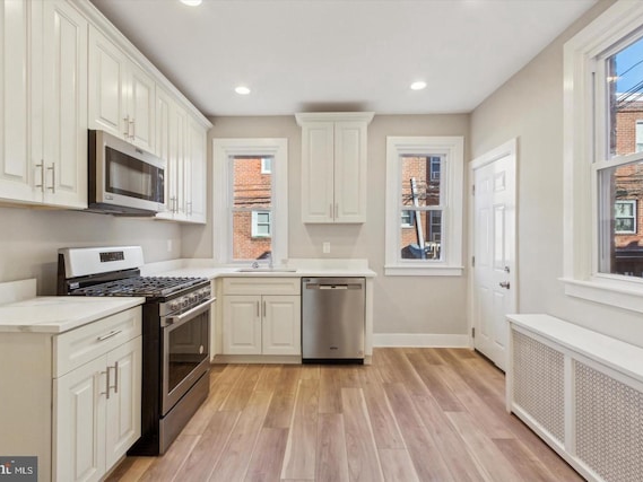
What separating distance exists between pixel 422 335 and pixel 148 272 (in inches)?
118

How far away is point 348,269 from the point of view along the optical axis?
12.7 feet

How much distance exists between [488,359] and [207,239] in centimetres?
335

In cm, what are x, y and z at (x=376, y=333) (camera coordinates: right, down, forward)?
(64, 108, 395)

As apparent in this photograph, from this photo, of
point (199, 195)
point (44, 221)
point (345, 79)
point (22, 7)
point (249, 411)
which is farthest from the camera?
point (199, 195)

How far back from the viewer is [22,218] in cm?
184

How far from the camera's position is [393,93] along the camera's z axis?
335 centimetres

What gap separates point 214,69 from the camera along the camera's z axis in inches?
113

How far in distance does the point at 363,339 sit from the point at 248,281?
1273 mm

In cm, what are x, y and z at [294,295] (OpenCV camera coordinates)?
(-27, 54, 335)

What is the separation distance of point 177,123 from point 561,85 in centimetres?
310

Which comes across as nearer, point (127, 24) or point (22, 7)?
point (22, 7)

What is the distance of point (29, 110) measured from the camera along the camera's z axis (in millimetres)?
1550

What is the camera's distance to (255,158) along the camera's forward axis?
13.3 ft

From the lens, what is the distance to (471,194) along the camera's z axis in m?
3.86

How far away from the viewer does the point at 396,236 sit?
397 centimetres

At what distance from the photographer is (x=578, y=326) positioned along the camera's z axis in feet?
7.20

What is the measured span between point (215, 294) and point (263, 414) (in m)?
1.31

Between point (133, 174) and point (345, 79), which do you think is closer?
point (133, 174)

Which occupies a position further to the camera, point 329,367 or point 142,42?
point 329,367

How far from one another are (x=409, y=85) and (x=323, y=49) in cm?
102

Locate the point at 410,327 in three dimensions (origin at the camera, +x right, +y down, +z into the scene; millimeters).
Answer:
(1037, 1013, 3939)

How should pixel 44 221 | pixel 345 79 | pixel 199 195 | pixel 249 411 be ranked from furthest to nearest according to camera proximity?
pixel 199 195 > pixel 345 79 > pixel 249 411 > pixel 44 221
